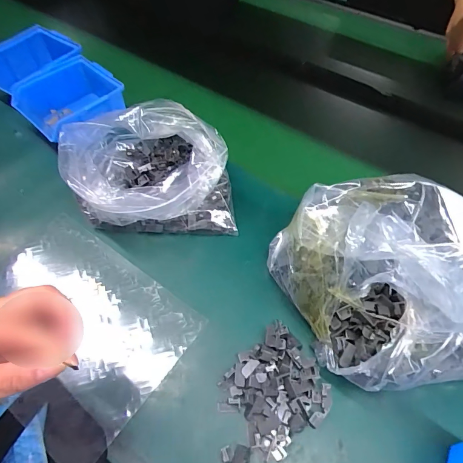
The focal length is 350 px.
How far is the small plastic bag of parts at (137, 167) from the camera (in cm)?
43.9
